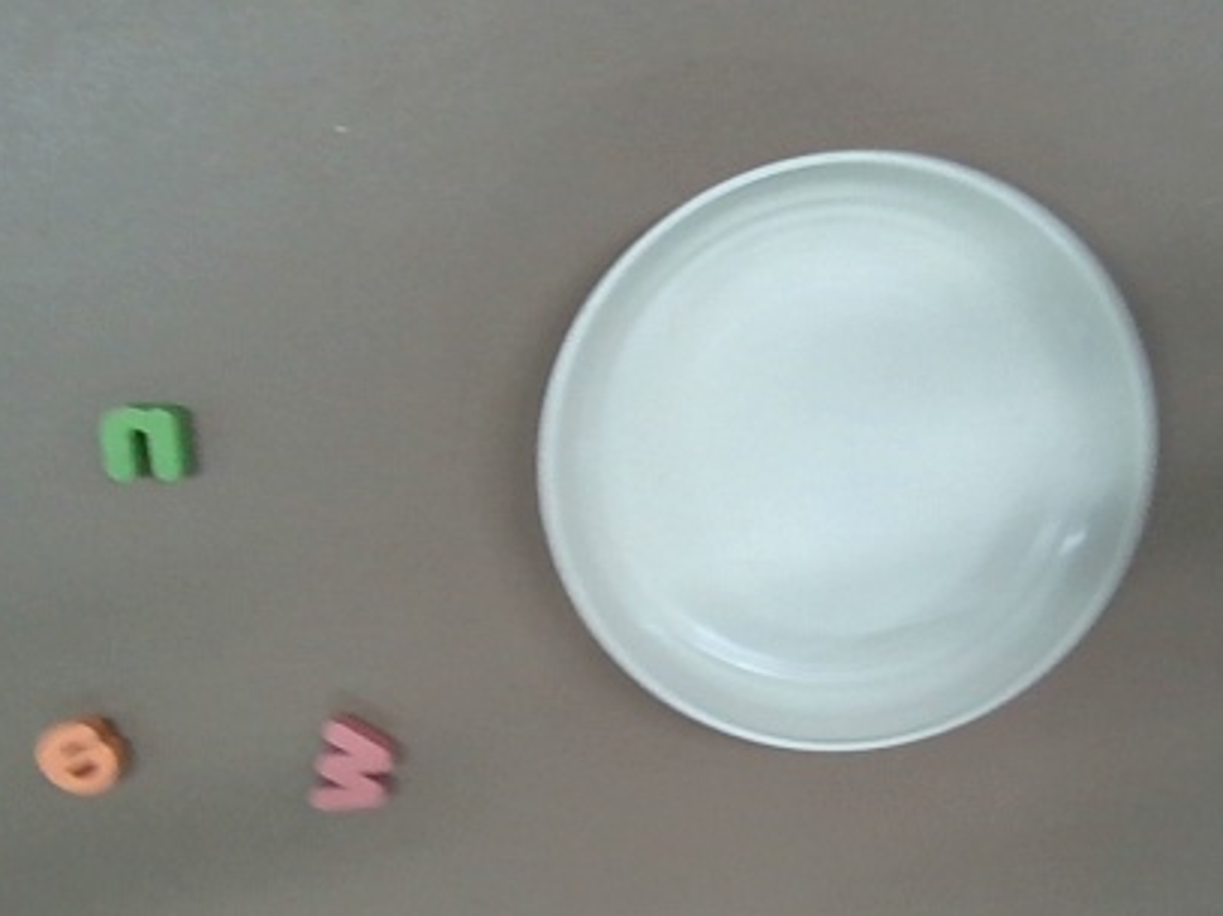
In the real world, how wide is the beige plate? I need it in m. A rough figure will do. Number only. 0.20
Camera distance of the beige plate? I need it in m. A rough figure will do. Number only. 0.39
